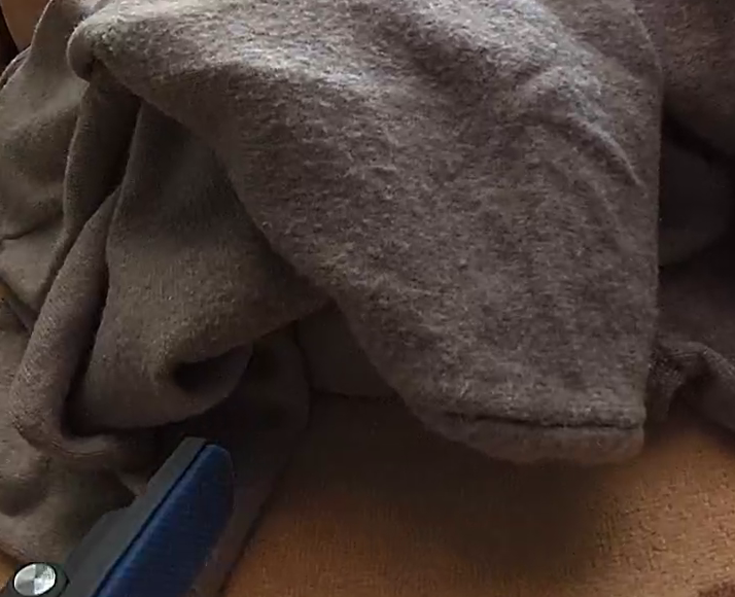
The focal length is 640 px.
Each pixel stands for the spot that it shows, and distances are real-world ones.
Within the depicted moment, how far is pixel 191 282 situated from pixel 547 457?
0.08 meters

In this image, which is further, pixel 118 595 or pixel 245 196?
pixel 245 196

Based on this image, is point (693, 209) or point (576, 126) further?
point (693, 209)

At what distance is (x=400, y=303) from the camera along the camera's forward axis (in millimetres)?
114

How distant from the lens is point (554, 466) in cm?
15.0

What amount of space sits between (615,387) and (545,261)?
0.03 metres

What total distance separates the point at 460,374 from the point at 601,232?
43 millimetres

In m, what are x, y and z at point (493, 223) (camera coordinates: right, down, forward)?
(0.024, -0.015, 0.121)

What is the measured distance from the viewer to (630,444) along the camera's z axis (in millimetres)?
116

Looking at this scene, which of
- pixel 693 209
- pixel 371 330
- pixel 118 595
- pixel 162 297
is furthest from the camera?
pixel 693 209

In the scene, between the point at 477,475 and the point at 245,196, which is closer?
the point at 245,196

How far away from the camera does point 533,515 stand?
14.3 centimetres

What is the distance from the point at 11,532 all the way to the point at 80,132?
119mm

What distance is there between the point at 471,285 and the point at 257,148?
50 millimetres

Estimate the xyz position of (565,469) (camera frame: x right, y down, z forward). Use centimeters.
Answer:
(4.8, 4.3, 14.9)

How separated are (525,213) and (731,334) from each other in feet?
0.26

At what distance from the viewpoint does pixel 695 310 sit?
0.522 feet

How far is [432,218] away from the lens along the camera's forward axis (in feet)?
0.40

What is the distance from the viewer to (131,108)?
17.0 cm

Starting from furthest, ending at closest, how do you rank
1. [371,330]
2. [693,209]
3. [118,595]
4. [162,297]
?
[693,209] > [162,297] > [371,330] > [118,595]

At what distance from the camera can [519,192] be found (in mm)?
122

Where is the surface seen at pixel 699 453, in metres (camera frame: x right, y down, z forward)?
(0.082, 0.041, 0.142)

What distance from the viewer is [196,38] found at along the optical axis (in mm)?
128
